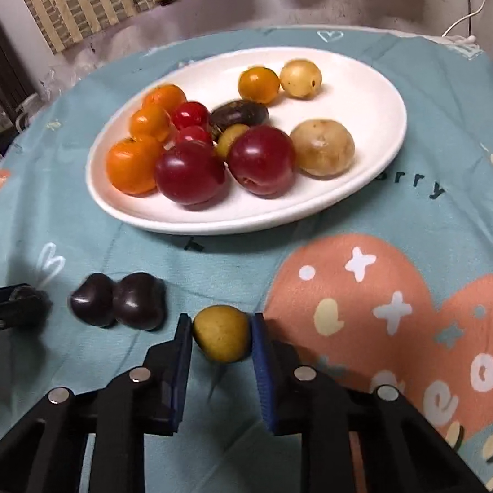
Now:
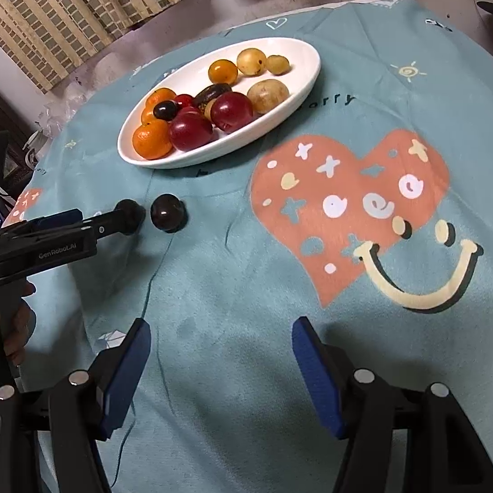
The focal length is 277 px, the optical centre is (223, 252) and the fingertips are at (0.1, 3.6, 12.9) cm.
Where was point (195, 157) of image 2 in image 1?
[187, 222]
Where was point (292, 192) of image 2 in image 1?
[329, 344]
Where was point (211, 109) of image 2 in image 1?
[230, 146]
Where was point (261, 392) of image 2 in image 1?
out of view
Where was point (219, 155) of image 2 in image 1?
[228, 232]
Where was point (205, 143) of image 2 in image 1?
[208, 199]
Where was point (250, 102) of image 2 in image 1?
[294, 148]
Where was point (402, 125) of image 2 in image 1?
out of view
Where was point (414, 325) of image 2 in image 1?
out of view
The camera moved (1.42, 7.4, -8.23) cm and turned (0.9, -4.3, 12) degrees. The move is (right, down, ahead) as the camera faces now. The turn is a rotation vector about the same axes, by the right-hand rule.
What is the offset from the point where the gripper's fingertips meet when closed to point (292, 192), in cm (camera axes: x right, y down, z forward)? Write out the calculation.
In image 1: (329, 344)
Lens distortion: large, but it mostly cancels out here
Corrected for the turn = (329, 344) rotated by (-0.9, 4.3, -12) degrees = (372, 325)
Parallax in y = 325 − 192 = 133 px
Pixels from centre = 325 − 252 = 73 px
Depth = (focal length × move down − pixels from centre × move ahead) / parallax = (277 × 7.4 − 73 × (-8.23)) / 133 = (2049.8 − (-600.79)) / 133 = 2650.59 / 133 = 19.9 cm
Right of the camera ≈ 5.1 cm
Down from the camera ≈ -4.5 cm
Offset = (right, down, depth) − fingertips = (5.1, -4.5, 19.9) − (0.1, 3.6, 12.9) = (5.0, -8.1, 7.0) cm
If I closed now, would that point be between the fingertips? no
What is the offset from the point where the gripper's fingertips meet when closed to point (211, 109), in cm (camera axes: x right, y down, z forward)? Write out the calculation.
In image 1: (230, 146)
Lens distortion: too large to triangulate
Depth by eye ≈ 23.0 cm
Right of the camera ≈ -1.1 cm
Down from the camera ≈ -13.2 cm
Offset = (right, down, depth) − fingertips = (-1.1, -13.2, 23.0) − (0.1, 3.6, 12.9) = (-1.2, -16.8, 10.1) cm
If I closed now, would that point be between the fingertips? no
